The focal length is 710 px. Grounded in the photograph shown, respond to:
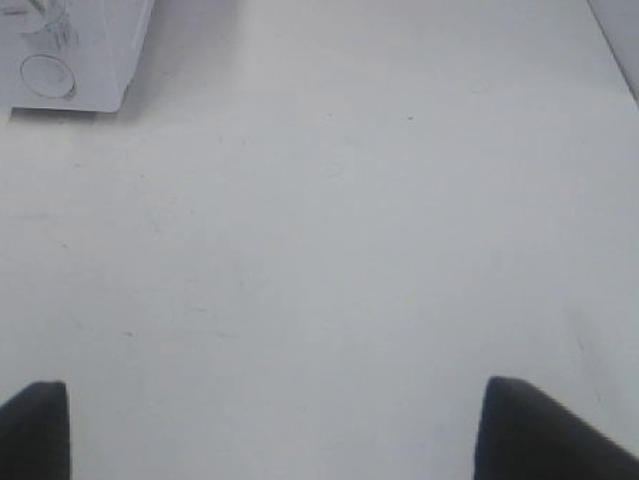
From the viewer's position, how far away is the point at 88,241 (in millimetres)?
447

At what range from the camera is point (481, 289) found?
0.443m

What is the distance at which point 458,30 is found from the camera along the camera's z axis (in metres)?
0.637

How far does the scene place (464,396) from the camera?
39.2 cm

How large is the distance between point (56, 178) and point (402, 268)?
0.798ft

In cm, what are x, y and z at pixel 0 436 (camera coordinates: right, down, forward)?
(-4.2, 2.6, 9.2)

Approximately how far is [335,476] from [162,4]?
455 millimetres

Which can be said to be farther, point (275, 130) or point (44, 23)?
point (275, 130)

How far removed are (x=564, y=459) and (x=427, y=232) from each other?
15.07 inches

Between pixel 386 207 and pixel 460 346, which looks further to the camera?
pixel 386 207

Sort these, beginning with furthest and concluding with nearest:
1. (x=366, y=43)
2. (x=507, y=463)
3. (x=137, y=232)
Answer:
(x=366, y=43) → (x=137, y=232) → (x=507, y=463)

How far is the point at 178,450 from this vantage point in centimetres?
35.8

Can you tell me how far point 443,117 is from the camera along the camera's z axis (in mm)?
555

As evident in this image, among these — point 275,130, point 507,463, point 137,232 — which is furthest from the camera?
point 275,130

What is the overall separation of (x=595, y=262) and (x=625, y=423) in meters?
0.113

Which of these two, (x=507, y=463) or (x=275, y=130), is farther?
(x=275, y=130)

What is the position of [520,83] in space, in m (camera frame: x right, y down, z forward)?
(0.162, -0.127, 0.591)

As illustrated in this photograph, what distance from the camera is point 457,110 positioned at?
56.3 centimetres

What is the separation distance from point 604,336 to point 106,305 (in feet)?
0.959

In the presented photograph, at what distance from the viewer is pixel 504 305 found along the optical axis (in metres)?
0.437

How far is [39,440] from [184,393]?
0.943ft

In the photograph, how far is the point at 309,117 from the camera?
545mm

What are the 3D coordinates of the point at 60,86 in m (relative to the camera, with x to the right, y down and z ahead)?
(-0.181, -0.108, 0.490)
